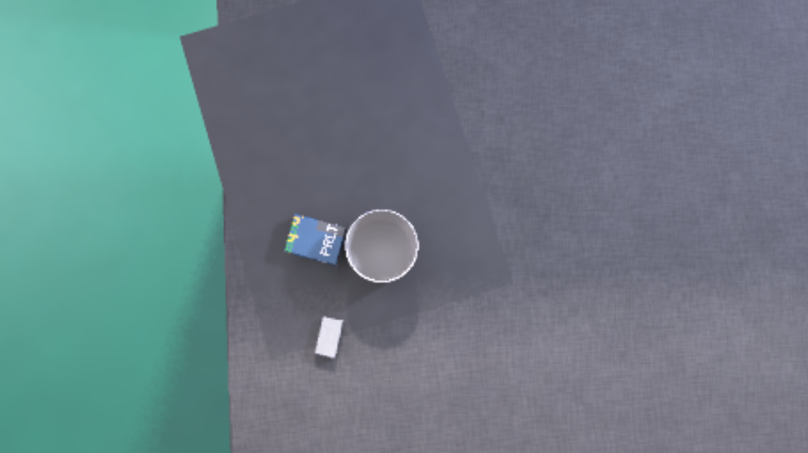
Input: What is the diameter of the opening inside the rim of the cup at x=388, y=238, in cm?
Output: 6.7 cm.
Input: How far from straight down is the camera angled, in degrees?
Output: 8 deg.
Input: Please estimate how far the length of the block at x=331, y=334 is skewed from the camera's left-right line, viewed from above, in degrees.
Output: 78 deg.
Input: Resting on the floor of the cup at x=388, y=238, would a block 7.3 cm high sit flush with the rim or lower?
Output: No.
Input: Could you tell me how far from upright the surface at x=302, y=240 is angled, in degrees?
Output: 90 deg.
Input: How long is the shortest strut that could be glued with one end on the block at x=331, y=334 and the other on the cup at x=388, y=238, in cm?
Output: 4.8 cm.
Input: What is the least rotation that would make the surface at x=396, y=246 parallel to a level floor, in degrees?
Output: 0 deg.
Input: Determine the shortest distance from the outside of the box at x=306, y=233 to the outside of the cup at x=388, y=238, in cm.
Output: 0.6 cm.
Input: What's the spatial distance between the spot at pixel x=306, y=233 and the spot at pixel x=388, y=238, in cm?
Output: 8.3 cm.
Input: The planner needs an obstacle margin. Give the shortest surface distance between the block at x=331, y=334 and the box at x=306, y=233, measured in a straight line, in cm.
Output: 5.2 cm.
